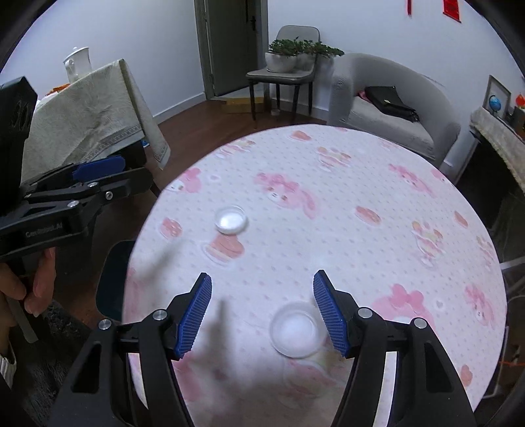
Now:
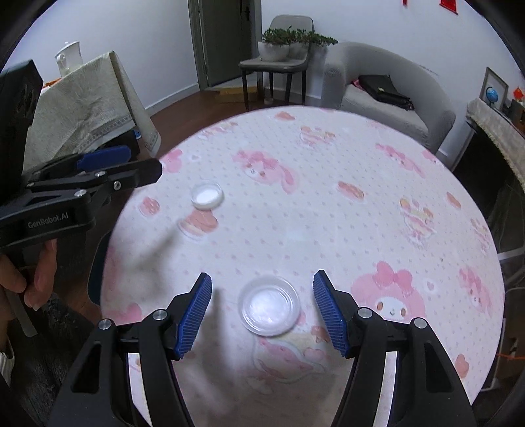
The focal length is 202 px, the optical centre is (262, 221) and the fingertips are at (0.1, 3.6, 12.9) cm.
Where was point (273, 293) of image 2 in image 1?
[301, 318]
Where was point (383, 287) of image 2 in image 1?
[398, 308]
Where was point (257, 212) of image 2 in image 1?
[282, 238]
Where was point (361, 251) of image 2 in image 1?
[378, 275]
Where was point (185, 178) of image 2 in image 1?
[206, 200]
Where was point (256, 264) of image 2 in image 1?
[284, 290]
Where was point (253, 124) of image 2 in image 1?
[271, 144]
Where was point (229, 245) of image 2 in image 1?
[256, 271]
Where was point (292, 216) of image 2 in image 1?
[315, 242]
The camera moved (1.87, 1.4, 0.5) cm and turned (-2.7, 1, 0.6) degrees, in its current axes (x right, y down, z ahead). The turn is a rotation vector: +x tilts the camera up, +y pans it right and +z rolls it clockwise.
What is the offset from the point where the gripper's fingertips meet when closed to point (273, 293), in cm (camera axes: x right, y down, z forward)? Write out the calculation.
Match in image 1: (301, 318)
Lens distortion: too large to triangulate
Depth ≈ 13.3 cm
Right of the camera ≈ 0.8 cm
Down from the camera ≈ 4.9 cm
Offset = (right, down, depth) - fingertips = (0.8, 4.9, 13.3) - (0.1, 3.6, 12.9) = (0.7, 1.3, 0.4) cm
If I closed now, would that point be between the fingertips? maybe
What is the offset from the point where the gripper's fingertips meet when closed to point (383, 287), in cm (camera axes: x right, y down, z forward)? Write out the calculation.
Match in image 1: (398, 308)
Lens distortion: too large to triangulate
Depth ≈ 12.9 cm
Right of the camera ≈ 9.4 cm
Down from the camera ≈ 5.1 cm
Offset = (right, down, depth) - fingertips = (9.4, 5.1, 12.9) - (0.1, 3.6, 12.9) = (9.3, 1.5, 0.0) cm
If I closed now, would that point be between the fingertips? no
